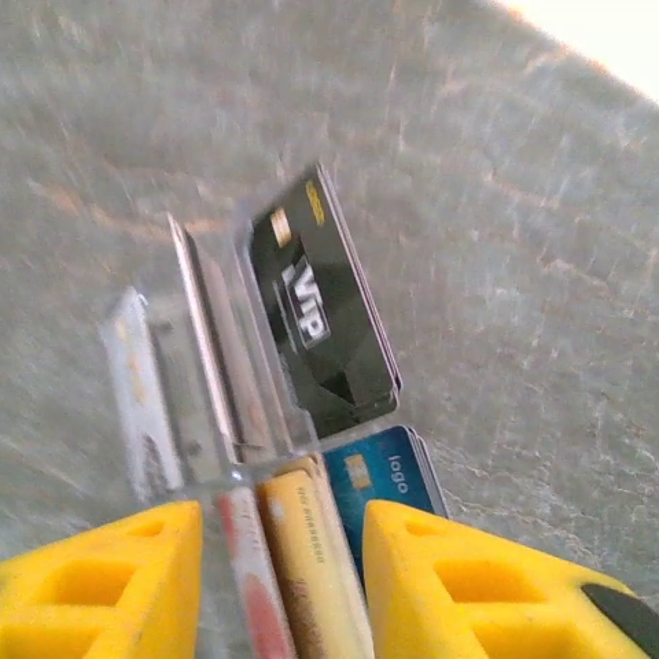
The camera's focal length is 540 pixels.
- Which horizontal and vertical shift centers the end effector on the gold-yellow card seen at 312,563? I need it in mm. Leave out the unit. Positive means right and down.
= (9, 73)
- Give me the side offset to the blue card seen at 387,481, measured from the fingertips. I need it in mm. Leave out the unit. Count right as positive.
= 34
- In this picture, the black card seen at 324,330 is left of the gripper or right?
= right
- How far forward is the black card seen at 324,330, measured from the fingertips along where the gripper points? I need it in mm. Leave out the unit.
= 102
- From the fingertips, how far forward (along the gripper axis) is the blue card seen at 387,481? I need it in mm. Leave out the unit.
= 65
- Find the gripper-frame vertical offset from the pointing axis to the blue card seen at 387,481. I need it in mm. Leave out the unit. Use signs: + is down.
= 49
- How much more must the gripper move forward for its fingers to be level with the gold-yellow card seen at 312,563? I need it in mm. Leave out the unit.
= 54
